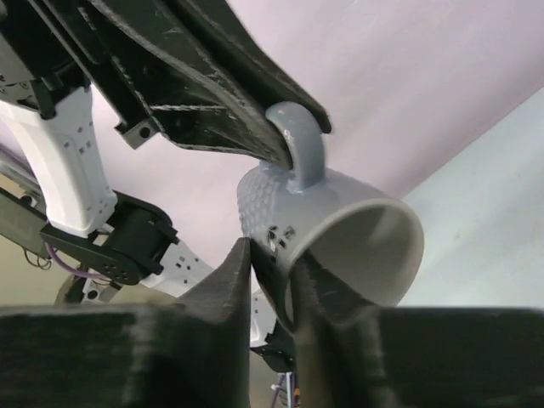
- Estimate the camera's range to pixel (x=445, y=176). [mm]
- Somewhere near 628mm.
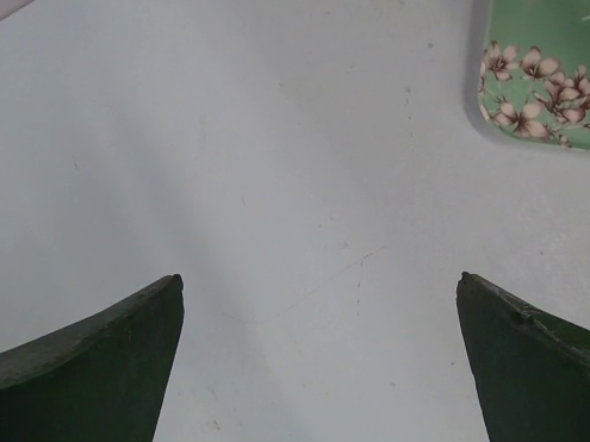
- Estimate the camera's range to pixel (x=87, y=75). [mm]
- Somewhere near 479mm.
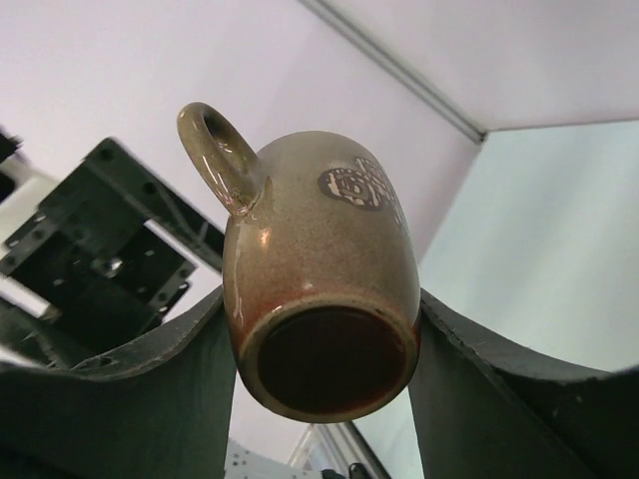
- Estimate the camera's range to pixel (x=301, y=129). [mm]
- Somewhere near 790mm.
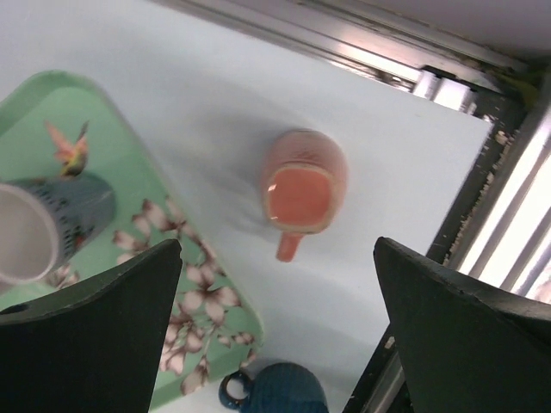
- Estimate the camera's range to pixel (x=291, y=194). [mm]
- Somewhere near 193mm.
